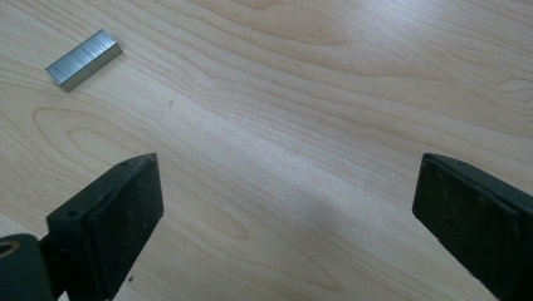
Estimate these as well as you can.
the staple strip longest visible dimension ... 3.7 cm
